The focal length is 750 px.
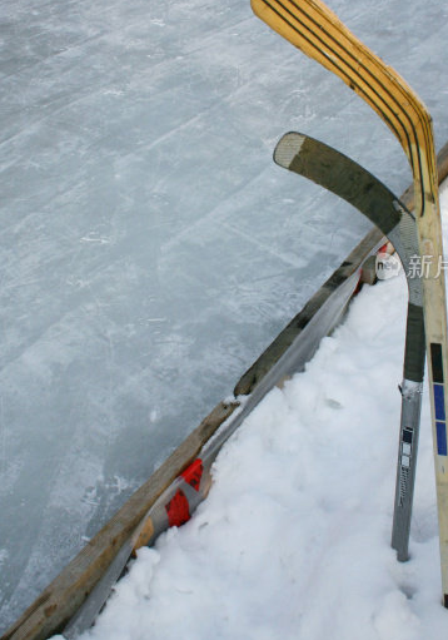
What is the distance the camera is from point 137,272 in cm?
302

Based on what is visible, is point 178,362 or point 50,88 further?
point 50,88

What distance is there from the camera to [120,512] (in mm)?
1969

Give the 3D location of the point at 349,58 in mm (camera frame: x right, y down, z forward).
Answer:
(204, -424, 1181)

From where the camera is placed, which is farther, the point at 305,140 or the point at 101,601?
the point at 101,601

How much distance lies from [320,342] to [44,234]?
140 centimetres

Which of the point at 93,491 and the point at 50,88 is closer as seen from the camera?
the point at 93,491

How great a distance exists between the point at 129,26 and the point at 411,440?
15.1 ft

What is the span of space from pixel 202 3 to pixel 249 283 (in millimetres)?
3664

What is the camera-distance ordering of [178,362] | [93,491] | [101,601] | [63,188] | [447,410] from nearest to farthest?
[447,410], [101,601], [93,491], [178,362], [63,188]

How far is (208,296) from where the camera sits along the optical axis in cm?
289

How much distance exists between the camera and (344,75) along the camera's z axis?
3.96 feet

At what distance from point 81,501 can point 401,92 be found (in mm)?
1523

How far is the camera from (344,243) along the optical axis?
315 centimetres

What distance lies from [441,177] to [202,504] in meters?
2.03

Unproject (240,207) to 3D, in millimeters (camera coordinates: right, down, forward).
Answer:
(78, -517, 3389)

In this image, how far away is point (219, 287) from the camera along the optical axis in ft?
9.62

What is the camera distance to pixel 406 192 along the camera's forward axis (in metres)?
3.34

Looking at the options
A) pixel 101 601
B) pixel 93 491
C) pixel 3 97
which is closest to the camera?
pixel 101 601

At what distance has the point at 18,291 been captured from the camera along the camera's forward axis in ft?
9.68

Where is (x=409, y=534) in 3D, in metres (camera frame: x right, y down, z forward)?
(0.44, 0.51, 1.82)

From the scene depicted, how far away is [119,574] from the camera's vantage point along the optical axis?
6.17ft

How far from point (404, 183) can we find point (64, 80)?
2.31m
